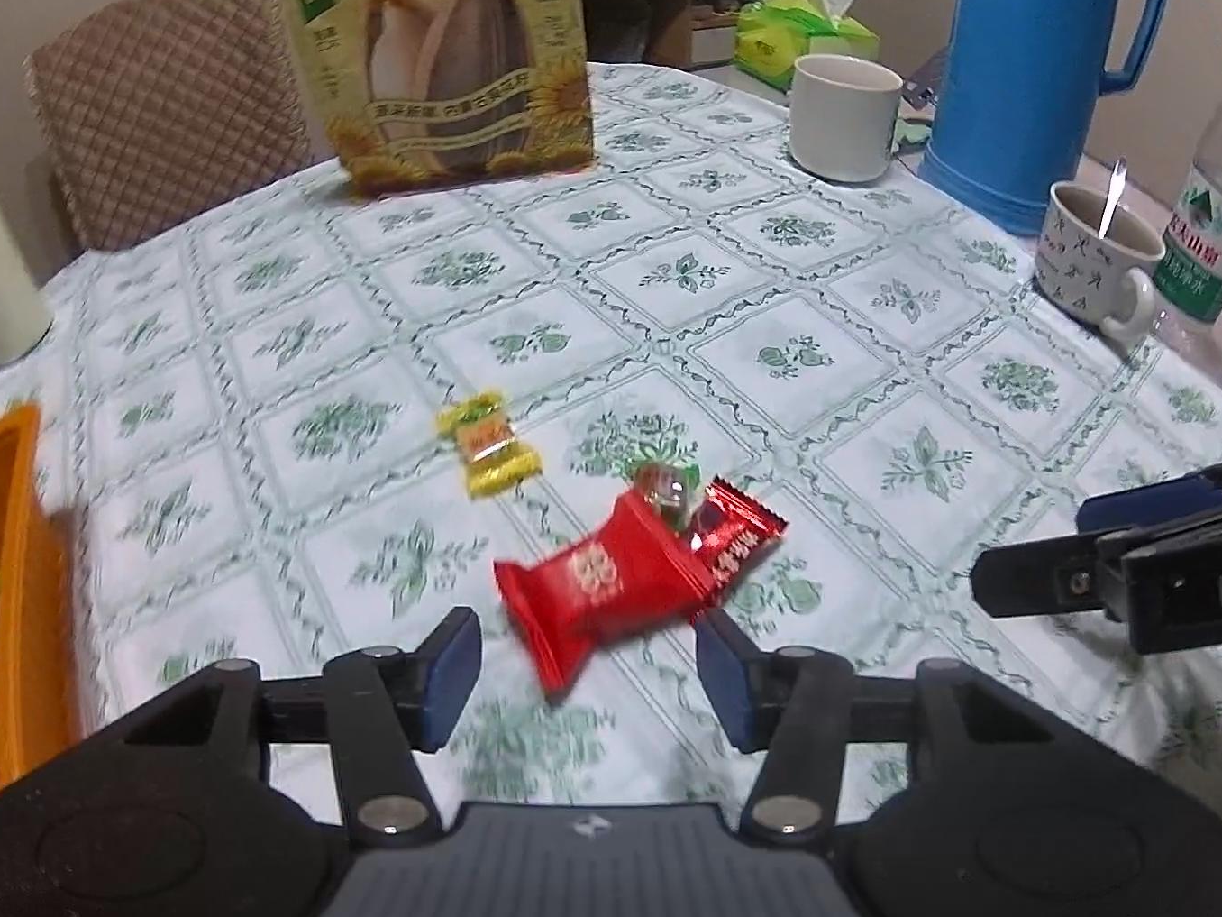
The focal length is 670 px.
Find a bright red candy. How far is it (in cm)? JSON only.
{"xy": [620, 581], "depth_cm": 21.5}
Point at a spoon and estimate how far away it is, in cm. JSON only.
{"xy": [1116, 182], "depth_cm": 32.2}
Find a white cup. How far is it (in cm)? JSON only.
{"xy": [841, 100], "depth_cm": 39.7}
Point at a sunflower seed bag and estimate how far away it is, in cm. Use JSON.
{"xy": [430, 7], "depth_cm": 34.5}
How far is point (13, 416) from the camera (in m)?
0.224
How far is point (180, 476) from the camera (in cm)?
28.3
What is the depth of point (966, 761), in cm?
6.3
